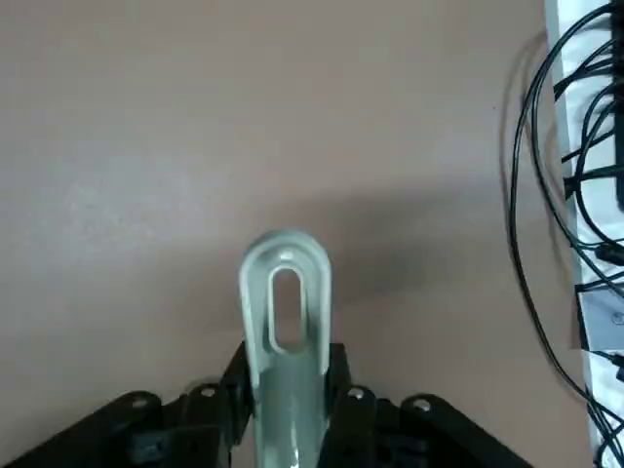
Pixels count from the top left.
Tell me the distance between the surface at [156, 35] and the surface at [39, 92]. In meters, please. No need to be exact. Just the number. 0.11
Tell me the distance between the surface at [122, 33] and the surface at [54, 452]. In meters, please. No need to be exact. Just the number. 0.35
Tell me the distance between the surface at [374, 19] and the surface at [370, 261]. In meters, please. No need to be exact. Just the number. 0.23
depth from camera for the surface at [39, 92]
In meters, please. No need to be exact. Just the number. 0.32
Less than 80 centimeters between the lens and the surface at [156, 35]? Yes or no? Yes
